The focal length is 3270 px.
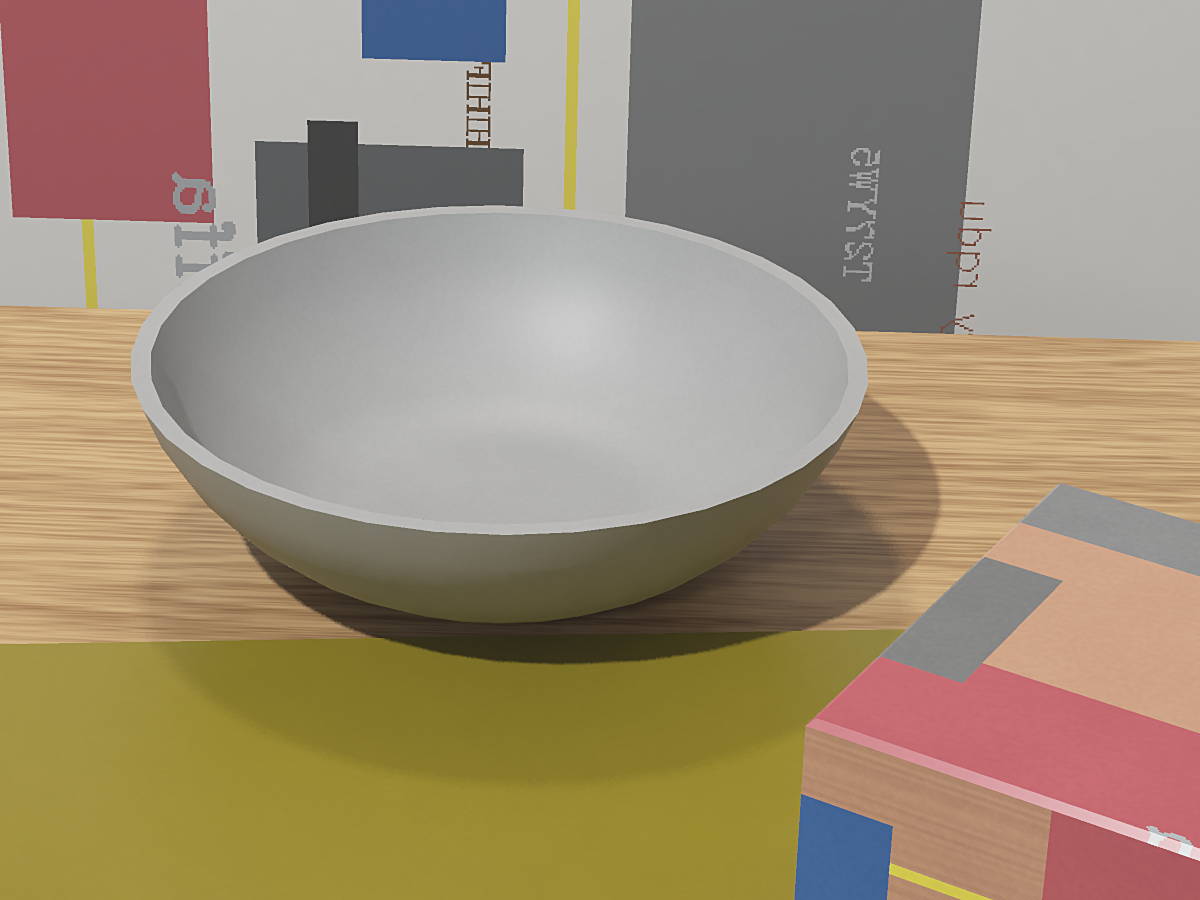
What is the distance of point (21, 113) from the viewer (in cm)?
84.3

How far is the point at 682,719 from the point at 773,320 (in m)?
0.084

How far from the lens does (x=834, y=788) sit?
33.9 centimetres

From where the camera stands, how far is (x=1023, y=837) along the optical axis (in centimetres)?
32.8

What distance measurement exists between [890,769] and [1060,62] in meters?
0.522

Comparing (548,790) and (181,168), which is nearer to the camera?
(548,790)

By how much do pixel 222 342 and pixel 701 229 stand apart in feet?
1.137

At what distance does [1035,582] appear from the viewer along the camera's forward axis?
363 millimetres

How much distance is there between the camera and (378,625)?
0.493m

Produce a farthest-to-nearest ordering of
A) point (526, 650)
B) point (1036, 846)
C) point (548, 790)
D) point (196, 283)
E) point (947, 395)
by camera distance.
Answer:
1. point (947, 395)
2. point (196, 283)
3. point (526, 650)
4. point (548, 790)
5. point (1036, 846)

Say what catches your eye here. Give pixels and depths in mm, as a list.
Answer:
- bowl (498, 404): 543 mm

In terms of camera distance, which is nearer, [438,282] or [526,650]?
[526,650]

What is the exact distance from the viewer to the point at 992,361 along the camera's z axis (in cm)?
57.8

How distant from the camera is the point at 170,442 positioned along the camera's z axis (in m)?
0.473

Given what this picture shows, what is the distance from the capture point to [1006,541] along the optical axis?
37.1 cm

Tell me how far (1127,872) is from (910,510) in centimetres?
20.8

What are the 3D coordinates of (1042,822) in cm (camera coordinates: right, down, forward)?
(4.4, 3.7, 32.6)

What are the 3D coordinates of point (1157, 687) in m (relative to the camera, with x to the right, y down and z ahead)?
(0.059, 0.025, 0.344)
